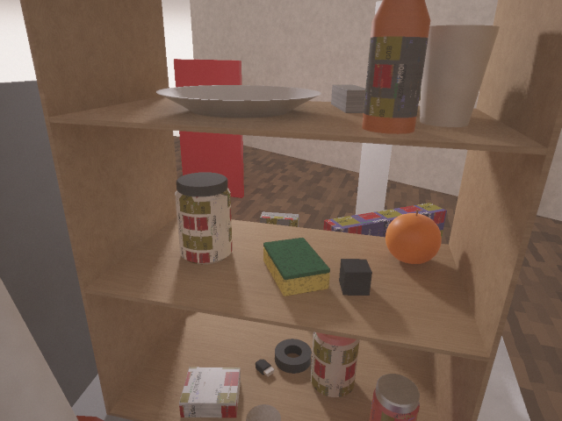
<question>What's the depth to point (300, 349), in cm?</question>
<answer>70.3cm</answer>
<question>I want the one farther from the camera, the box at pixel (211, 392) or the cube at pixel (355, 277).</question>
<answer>The box</answer>
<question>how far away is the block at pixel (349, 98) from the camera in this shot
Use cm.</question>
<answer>48.9cm</answer>
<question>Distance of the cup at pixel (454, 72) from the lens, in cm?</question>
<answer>38.5cm</answer>
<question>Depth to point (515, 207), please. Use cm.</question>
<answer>37.8cm</answer>
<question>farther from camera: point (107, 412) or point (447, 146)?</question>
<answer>Point (107, 412)</answer>
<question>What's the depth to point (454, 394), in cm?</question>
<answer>51.9cm</answer>
